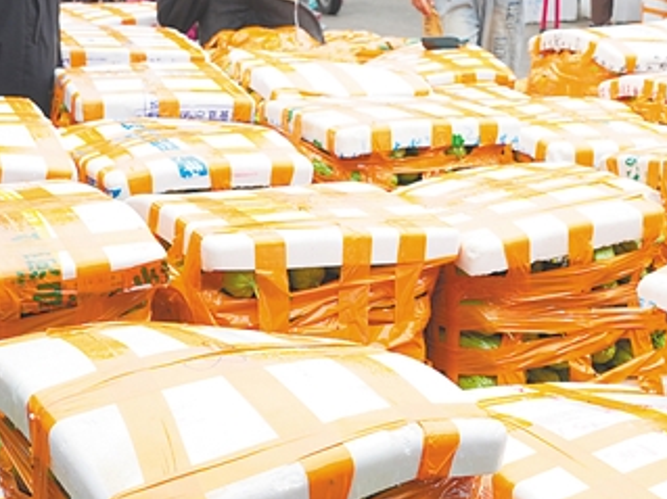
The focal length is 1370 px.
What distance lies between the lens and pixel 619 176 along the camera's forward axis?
11.5 feet

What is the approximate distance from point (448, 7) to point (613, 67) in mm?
1565

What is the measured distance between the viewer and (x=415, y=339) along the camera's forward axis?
2.92m

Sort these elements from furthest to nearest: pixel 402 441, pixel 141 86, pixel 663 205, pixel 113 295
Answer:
1. pixel 141 86
2. pixel 663 205
3. pixel 113 295
4. pixel 402 441

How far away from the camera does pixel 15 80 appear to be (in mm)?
4572

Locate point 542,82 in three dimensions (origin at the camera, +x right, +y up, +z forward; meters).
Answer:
(0.85, 0.68, 5.53)

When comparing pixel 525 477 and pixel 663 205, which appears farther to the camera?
pixel 663 205

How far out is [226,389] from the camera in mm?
1981

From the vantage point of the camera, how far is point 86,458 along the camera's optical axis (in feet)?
5.98

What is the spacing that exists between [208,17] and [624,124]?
2427 millimetres

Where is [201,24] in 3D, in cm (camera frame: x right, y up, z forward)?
(-57, 98, 600)

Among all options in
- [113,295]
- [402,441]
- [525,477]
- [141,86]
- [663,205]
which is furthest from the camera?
[141,86]

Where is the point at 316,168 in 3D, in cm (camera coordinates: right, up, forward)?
(-4, 22, 377)

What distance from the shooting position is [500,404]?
8.34ft

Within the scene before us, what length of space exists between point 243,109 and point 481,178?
1.05 meters

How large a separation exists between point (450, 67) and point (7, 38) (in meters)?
1.52

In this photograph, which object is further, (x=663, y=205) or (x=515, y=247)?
(x=663, y=205)

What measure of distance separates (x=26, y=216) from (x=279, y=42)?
2.58 m

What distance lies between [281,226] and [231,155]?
68cm

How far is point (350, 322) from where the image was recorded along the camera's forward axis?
285 centimetres

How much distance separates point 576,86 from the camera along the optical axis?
5326 mm

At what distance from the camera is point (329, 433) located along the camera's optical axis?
1.84m

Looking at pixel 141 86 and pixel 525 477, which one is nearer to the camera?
pixel 525 477
